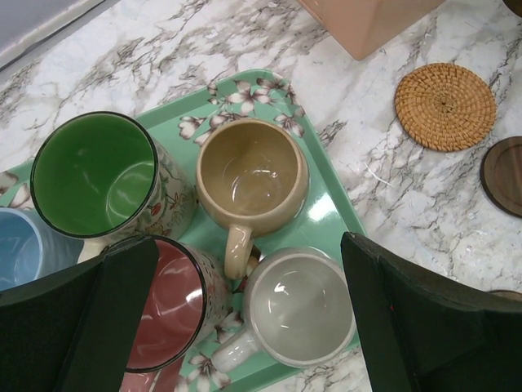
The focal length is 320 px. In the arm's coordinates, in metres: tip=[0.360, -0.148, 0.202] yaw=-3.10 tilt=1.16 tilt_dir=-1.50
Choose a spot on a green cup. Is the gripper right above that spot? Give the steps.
Green cup: at (108, 185)
Where the gripper would land: (264, 261)
Error right in the image ~ -0.165 m
Error up in the image ~ 0.084 m
Image right, in the arm's axes = (cos(yaw), sin(yaw)) = (cos(-3.10), sin(-3.10)) = (-0.999, -0.042)
Image up, in the arm's axes = (-sin(yaw), cos(yaw)) = (0.042, -0.999)
Move = error right * image right + error up * image up = -0.165 * (-0.999, -0.042) + 0.084 * (0.042, -0.999) = (0.168, -0.077) m
Target = tip + move = (0.360, -0.148) + (0.168, -0.077) = (0.528, -0.225) m
Length of the move = sqrt(0.168**2 + (-0.077)**2) = 0.185 m
Lined up (within 0.02 m)? 0.185 >= 0.02, so no
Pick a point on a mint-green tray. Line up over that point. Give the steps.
Mint-green tray: at (258, 93)
Where the gripper would land: (264, 261)
Error right in the image ~ -0.011 m
Error up in the image ~ 0.199 m
Image right, in the arm's axes = (cos(yaw), sin(yaw)) = (cos(-3.10), sin(-3.10)) = (-0.999, -0.042)
Image up, in the arm's axes = (-sin(yaw), cos(yaw)) = (0.042, -0.999)
Move = error right * image right + error up * image up = -0.011 * (-0.999, -0.042) + 0.199 * (0.042, -0.999) = (0.019, -0.198) m
Target = tip + move = (0.360, -0.148) + (0.019, -0.198) = (0.379, -0.346) m
Length of the move = sqrt(0.019**2 + (-0.198)**2) = 0.199 m
Lined up already (within 0.02 m)? 0.199 >= 0.02, so no
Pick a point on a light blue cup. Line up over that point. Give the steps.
Light blue cup: at (22, 260)
Where the gripper would land: (264, 261)
Error right in the image ~ -0.259 m
Error up in the image ~ 0.011 m
Image right, in the arm's axes = (cos(yaw), sin(yaw)) = (cos(-3.10), sin(-3.10)) = (-0.999, -0.042)
Image up, in the arm's axes = (-sin(yaw), cos(yaw)) = (0.042, -0.999)
Move = error right * image right + error up * image up = -0.259 * (-0.999, -0.042) + 0.011 * (0.042, -0.999) = (0.259, 0.000) m
Target = tip + move = (0.360, -0.148) + (0.259, 0.000) = (0.619, -0.148) m
Length of the move = sqrt(0.259**2 + 0.000**2) = 0.259 m
Lined up already (within 0.02 m)? 0.259 >= 0.02, so no
